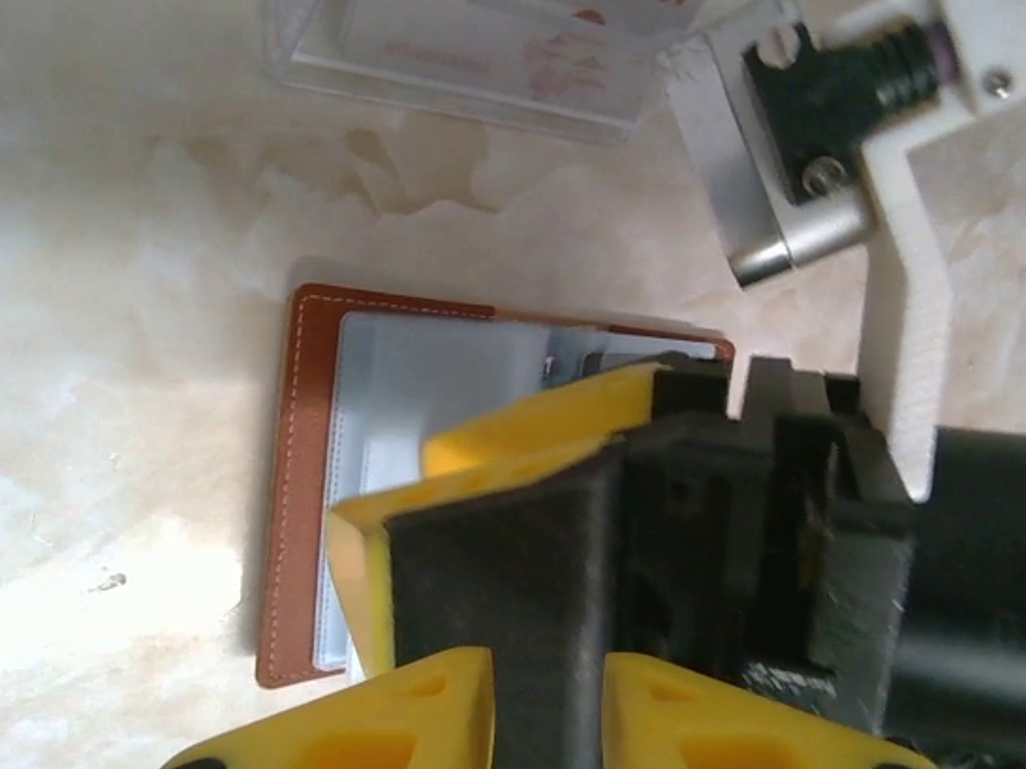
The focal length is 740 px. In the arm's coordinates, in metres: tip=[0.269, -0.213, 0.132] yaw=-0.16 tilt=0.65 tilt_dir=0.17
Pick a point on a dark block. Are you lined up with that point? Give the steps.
Dark block: pixel (510, 598)
Going straight down, the gripper lands at: (461, 611)
Error right in the image: about 0.005 m
Error up in the image: about 0.003 m
Image right, in the arm's axes = (cos(yaw), sin(yaw)) = (cos(-0.16), sin(-0.16)) = (0.987, -0.159)
Image up, in the arm's axes = (-sin(yaw), cos(yaw)) = (0.159, 0.987)
Move = error right * image right + error up * image up = 0.005 * (0.987, -0.159) + 0.003 * (0.159, 0.987) = (0.005, 0.002) m
Target = tip + move = (0.269, -0.213) + (0.005, 0.002) = (0.274, -0.211) m
Distance to move = sqrt(0.005^2 + 0.002^2) = 0.005 m
Lined up (within 0.02 m)? 0.005 < 0.02, so yes
